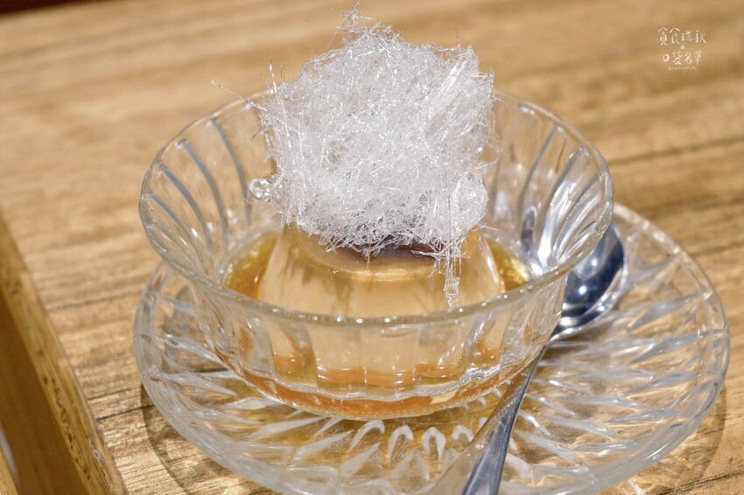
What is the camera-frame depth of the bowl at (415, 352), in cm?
38.7
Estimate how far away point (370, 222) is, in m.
0.335
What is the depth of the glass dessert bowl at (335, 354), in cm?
38.7
